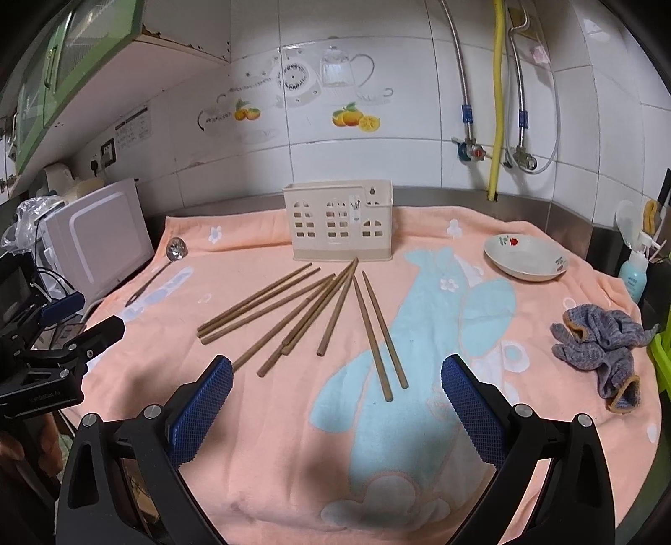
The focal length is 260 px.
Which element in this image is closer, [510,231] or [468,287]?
[468,287]

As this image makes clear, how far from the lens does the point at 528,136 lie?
0.389 meters

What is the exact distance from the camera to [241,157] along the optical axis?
0.526 meters

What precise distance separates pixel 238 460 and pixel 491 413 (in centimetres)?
20.7

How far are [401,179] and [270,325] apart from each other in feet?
1.339

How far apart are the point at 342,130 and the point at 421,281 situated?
0.350 m

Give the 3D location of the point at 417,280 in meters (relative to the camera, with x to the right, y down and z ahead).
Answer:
(0.136, -0.008, 0.407)

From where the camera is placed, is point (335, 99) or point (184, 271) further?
point (184, 271)

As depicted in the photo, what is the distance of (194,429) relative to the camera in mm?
68

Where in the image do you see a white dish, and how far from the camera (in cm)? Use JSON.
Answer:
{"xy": [526, 257], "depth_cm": 42.2}

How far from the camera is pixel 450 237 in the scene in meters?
0.523

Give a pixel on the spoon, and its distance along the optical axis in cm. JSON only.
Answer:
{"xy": [177, 249], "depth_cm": 57.9}

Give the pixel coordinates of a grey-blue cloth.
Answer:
(600, 348)

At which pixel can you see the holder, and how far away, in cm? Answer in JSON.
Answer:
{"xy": [339, 220], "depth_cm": 44.4}

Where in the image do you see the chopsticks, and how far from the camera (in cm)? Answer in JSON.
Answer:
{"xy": [314, 310], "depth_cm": 35.4}

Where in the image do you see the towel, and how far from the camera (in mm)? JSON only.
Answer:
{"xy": [273, 440], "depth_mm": 195}

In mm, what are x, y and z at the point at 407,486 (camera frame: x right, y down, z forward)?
(57, 157, 149)

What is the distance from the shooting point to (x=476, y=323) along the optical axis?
300 mm

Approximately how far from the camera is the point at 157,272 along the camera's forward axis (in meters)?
0.529

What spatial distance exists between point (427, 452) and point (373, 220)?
1.200 ft

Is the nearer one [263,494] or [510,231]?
[263,494]

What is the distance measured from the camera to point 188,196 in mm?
590

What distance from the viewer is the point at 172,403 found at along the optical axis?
68 millimetres
